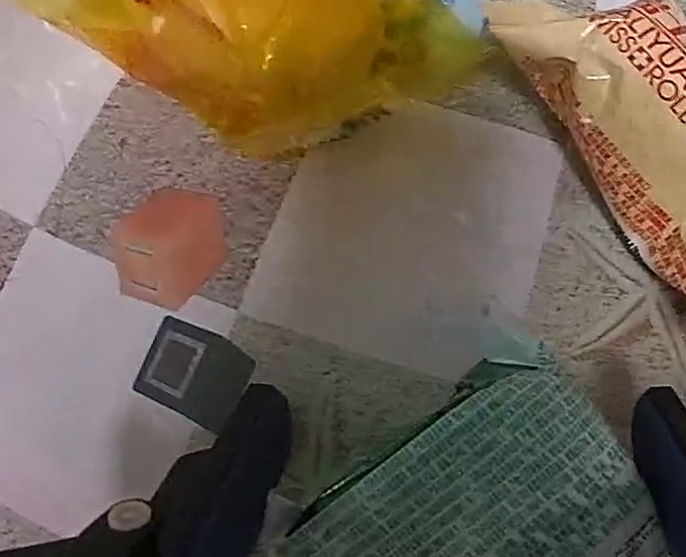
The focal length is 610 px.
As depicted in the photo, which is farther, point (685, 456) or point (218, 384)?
point (218, 384)

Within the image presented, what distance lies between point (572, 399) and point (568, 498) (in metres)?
0.02

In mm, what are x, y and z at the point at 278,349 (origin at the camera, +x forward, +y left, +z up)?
(135, 15, -16)

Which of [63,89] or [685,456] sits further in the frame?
[63,89]

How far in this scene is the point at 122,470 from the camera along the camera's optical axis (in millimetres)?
128

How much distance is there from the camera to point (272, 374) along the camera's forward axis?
13.3 cm

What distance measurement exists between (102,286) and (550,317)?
107 millimetres

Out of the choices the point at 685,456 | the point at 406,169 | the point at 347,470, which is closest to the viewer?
the point at 685,456

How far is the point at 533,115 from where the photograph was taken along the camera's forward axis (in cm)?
15.0

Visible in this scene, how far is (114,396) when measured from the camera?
13.4cm

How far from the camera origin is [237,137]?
139 millimetres

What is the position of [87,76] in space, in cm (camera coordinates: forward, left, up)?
(16.1, 7.7, 5.6)

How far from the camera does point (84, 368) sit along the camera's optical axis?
13.6cm

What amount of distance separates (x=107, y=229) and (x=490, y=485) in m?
0.11

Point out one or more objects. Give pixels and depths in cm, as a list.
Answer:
- yellow bag (251,33): 11.7 cm
- swiss-roll packet (676,173): 11.3 cm
- green packet (487,530): 9.2 cm

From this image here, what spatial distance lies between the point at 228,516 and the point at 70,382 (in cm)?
6.8

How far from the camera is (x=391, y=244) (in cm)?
14.1

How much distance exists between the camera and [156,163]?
15.3cm
